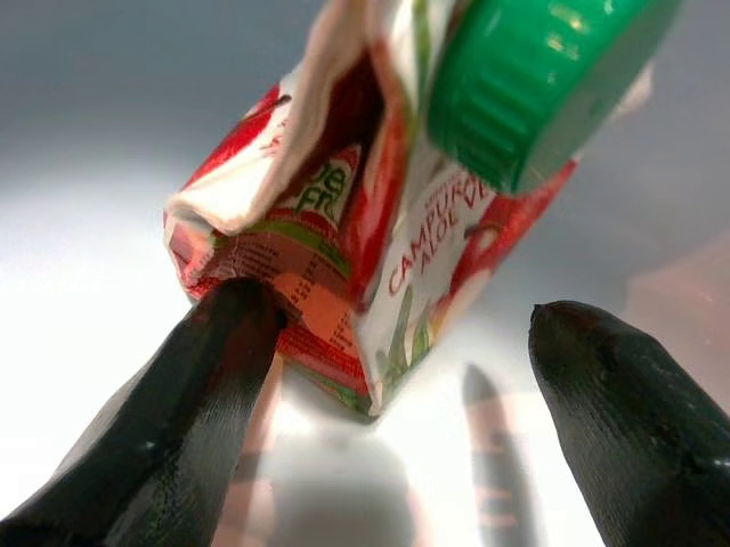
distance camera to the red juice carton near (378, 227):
6.6 centimeters.
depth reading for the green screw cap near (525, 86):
5.2 centimeters.
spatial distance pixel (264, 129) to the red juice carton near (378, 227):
3.3 centimeters.
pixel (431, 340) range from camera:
12.1 centimeters.
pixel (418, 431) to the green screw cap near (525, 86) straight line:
9.4 centimeters.
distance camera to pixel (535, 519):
11.7 centimeters.
